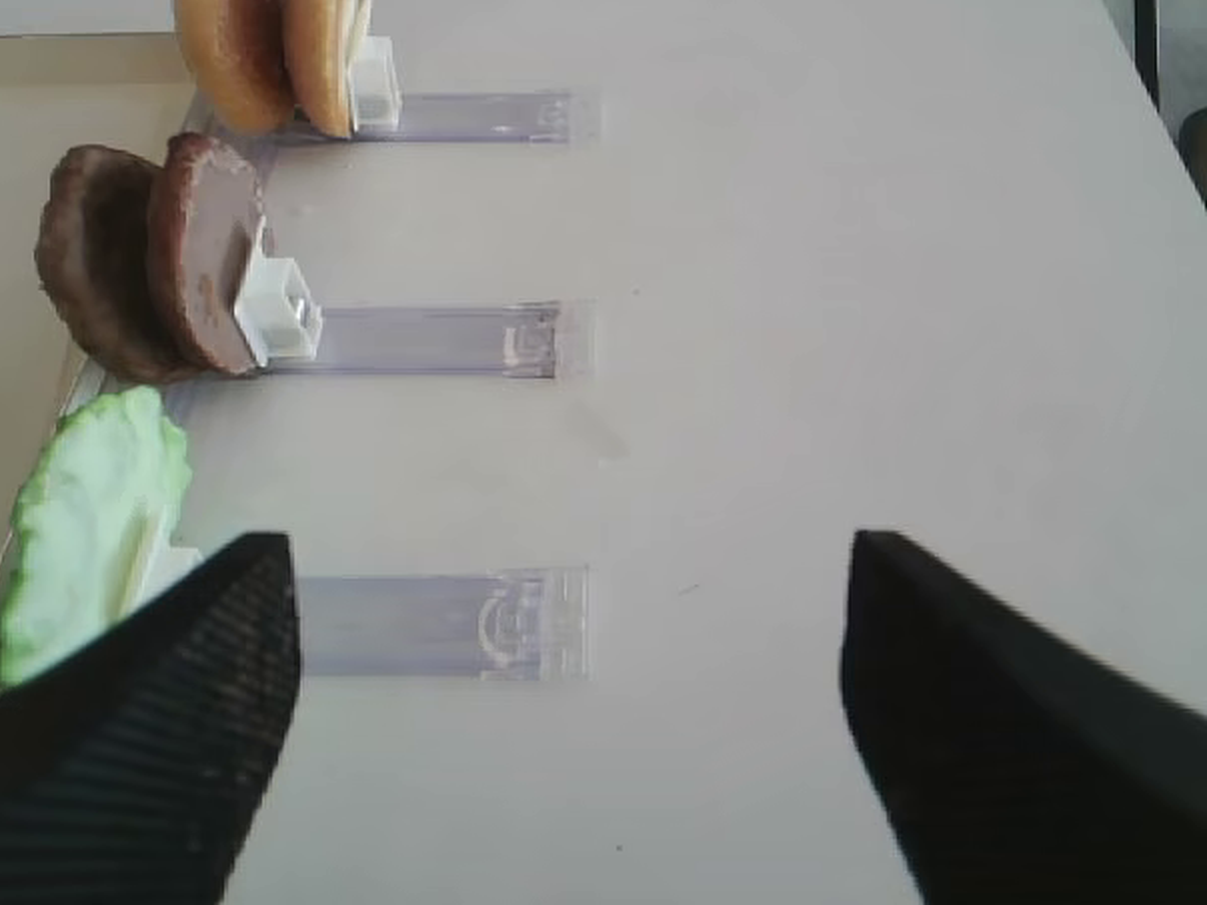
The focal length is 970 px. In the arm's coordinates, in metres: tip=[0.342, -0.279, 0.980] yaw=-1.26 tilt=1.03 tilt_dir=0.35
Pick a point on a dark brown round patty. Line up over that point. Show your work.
Dark brown round patty: at (209, 195)
Spot straight below the gripper: (603, 903)
Offset right in the image ~ -0.135 m
Offset up in the image ~ 0.215 m
Image right, in the arm's axes = (cos(yaw), sin(yaw)) = (cos(-1.26), sin(-1.26)) = (0.306, -0.952)
Image up, in the arm's axes = (-sin(yaw), cos(yaw)) = (0.952, 0.306)
Move = offset right * image right + offset up * image up = -0.135 * (0.306, -0.952) + 0.215 * (0.952, 0.306) = (0.163, 0.194) m
Target = tip + move = (0.342, -0.279) + (0.163, 0.194) = (0.505, -0.085) m
Length of the move = sqrt(0.163**2 + 0.194**2) = 0.253 m
Lined up to begin with (within 0.02 m)? 0.253 >= 0.02, so no
